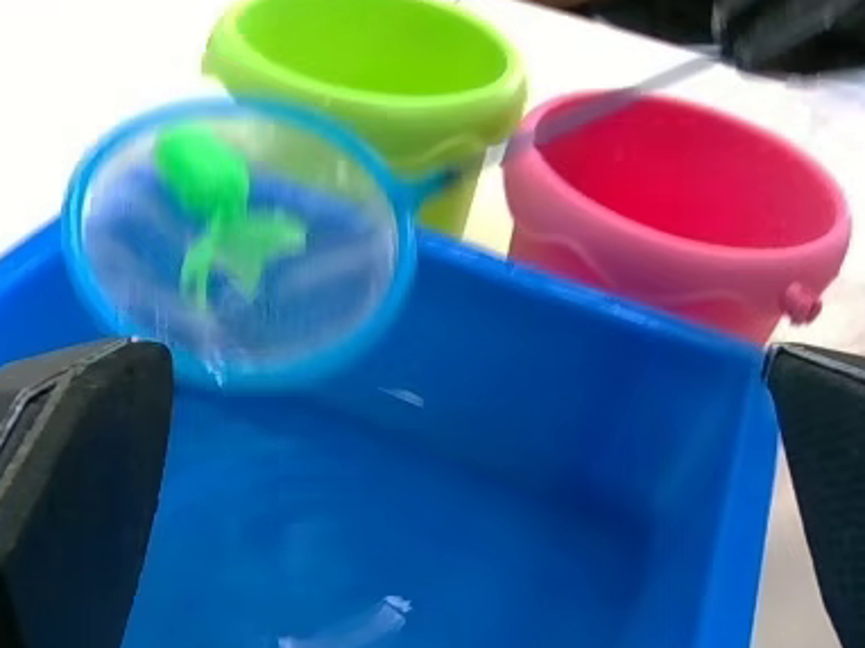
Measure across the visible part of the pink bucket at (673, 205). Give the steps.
Real size ≈ 9.9 cm
Endpoints: (518, 152), (842, 263)
Size in pixels = √((842 − 518)² + (263 − 152)²) = 342 px
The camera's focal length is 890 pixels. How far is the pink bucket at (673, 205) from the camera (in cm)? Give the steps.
Distance = focal length × real size ÷ size in pixels = 890 × 9.9 ÷ 342 = 25.8 cm
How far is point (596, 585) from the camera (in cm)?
24.9
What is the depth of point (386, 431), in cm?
27.8
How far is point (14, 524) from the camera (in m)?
0.060
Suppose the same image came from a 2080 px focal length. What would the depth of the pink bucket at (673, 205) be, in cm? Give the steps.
Distance = focal length × real size ÷ size in pixels = 2080 × 9.9 ÷ 342 = 60.2 cm
